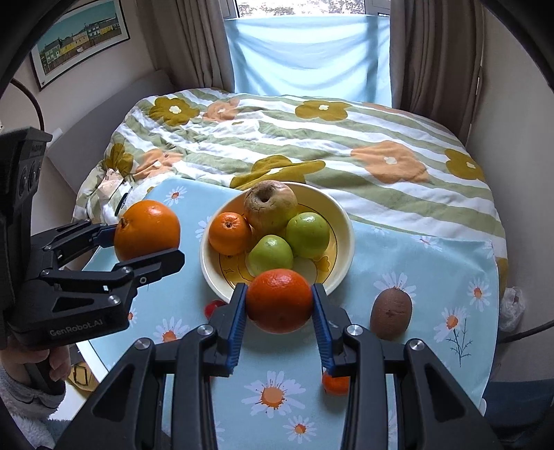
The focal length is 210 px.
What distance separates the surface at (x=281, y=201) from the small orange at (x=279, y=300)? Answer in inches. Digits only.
6.9
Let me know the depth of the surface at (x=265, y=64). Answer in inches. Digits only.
44.5
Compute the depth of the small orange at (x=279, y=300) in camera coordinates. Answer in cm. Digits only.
9.8
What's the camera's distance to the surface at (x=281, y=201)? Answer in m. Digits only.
0.257
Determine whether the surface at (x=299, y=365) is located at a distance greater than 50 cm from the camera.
No
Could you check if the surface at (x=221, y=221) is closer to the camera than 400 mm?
Yes
